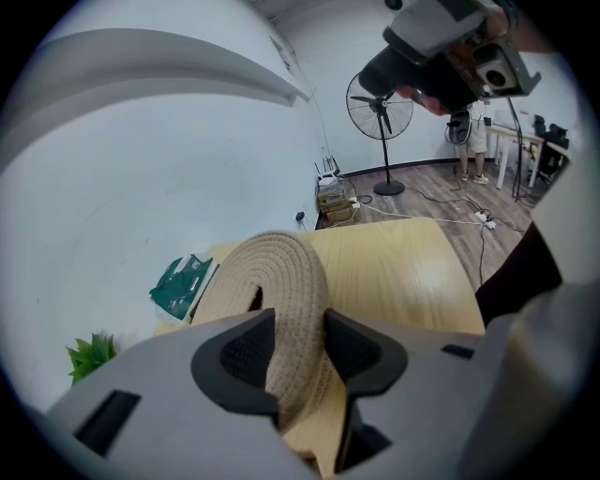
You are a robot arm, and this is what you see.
(1) From where the camera sits, does the surface at column 313, row 217 lie nearer than the surface at column 230, row 299?
Solution: No.
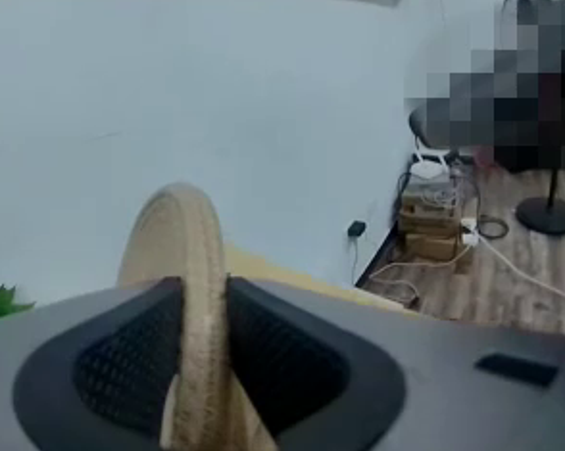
(2) From where the camera sits, does the surface at column 285, row 16 lie nearer than the surface at column 350, row 35?
Solution: Yes.
